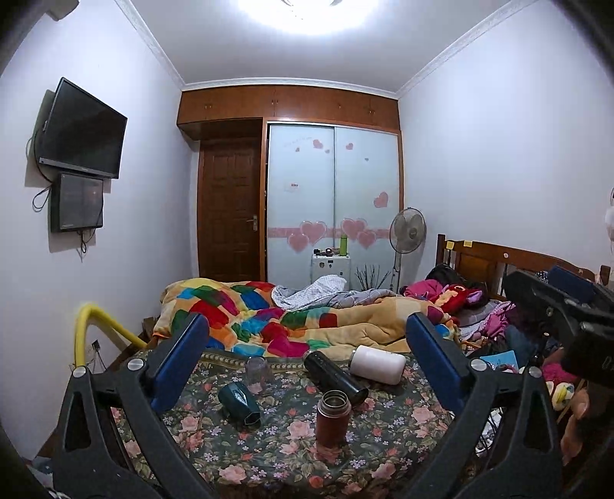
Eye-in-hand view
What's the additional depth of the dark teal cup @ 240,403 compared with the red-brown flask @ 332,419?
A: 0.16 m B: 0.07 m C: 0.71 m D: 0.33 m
B: 0.07 m
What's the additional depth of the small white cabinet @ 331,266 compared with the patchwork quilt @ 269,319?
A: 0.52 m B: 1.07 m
B: 1.07 m
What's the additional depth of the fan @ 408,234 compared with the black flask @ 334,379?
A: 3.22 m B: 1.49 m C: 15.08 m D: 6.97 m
B: 1.49 m
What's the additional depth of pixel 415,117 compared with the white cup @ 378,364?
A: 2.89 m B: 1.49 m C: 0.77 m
B: 1.49 m
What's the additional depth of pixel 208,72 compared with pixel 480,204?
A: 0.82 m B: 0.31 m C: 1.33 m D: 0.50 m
D: 0.50 m
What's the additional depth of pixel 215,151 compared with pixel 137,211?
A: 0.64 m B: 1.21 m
B: 1.21 m
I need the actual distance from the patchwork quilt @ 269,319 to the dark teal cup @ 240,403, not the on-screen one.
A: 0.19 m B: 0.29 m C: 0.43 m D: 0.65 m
D: 0.65 m
